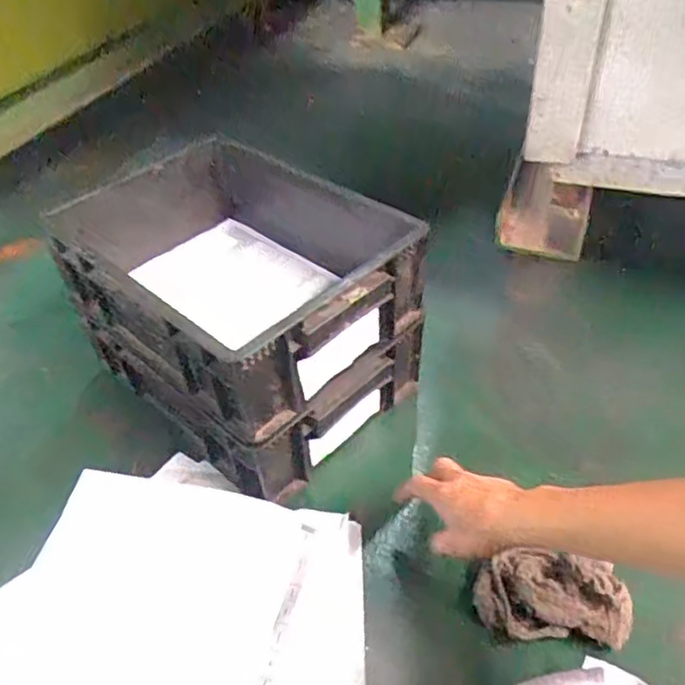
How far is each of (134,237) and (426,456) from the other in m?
0.425

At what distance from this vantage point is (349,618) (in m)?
0.559

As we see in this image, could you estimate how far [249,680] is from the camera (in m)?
0.524

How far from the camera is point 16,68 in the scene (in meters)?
0.837

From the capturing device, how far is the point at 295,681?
52.3 cm

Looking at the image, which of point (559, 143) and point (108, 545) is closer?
point (108, 545)

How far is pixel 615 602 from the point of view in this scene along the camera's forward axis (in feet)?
1.719

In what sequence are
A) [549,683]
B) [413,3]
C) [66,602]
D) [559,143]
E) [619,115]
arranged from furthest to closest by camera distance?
[413,3]
[559,143]
[619,115]
[66,602]
[549,683]

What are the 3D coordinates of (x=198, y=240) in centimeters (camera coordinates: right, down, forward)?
(-18.7, -13.2, 82.9)

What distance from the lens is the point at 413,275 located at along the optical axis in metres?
0.652

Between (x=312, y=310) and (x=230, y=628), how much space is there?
11.39 inches

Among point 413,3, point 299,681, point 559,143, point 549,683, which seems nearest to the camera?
point 549,683

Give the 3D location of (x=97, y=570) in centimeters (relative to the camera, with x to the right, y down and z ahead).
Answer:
(-23.1, 21.4, 60.0)

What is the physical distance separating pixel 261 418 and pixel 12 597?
281 millimetres

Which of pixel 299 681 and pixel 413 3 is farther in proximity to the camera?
pixel 413 3

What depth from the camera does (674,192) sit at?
28.92 inches

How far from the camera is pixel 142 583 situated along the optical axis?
1.944 feet

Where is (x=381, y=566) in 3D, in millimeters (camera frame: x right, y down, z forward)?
(36, 205, 586)

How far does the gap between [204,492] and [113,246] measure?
0.316m

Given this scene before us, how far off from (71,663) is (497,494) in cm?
38.6

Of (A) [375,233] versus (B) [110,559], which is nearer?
(B) [110,559]

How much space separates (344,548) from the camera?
0.598 m

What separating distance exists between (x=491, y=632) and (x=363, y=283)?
31.8 centimetres
